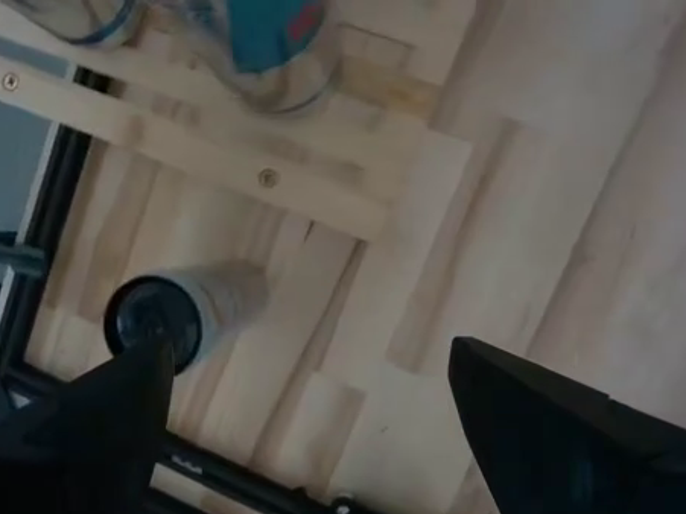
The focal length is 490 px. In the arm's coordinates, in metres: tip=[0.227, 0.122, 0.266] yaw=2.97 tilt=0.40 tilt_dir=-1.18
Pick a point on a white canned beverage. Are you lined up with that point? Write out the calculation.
White canned beverage: at (95, 23)
Spot straight below the gripper: (371, 299)
Gap right in the image ≈ -0.105 m
Gap up in the image ≈ 0.124 m
Image right, in the arm's axes = (cos(yaw), sin(yaw)) = (cos(2.97), sin(2.97)) = (-0.985, 0.171)
Image up, in the arm's axes = (-sin(yaw), cos(yaw)) = (-0.171, -0.985)
Move = gap right * image right + gap up * image up = -0.105 * (-0.985, 0.171) + 0.124 * (-0.171, -0.985) = (0.082, -0.140) m
Target = tip + move = (0.227, 0.122) + (0.082, -0.140) = (0.309, -0.018) m
Distance to move = sqrt(0.082^2 + (-0.140)^2) = 0.162 m
Lined up (within 0.02 m)? 0.162 >= 0.02, so no
